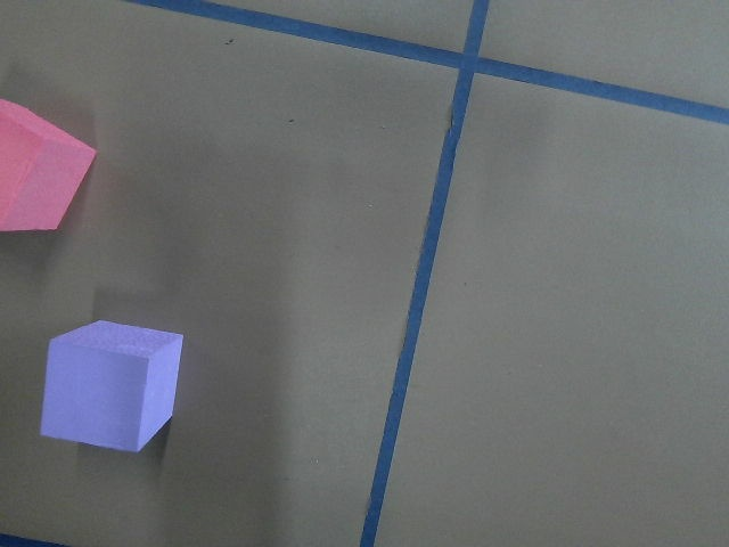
Query: Please state how far the red-pink block at pixel <34, 165> has to travel left/right, up/down and forward/back, in directions relative to the camera, to get to the purple block at pixel <108, 384>. (Unit: cm)
Result: right: 3.8 centimeters; down: 12.8 centimeters; forward: 1.0 centimeters
Query: I'm curious, is the purple block at pixel <108, 384> narrower than 13 centimeters?
Result: yes
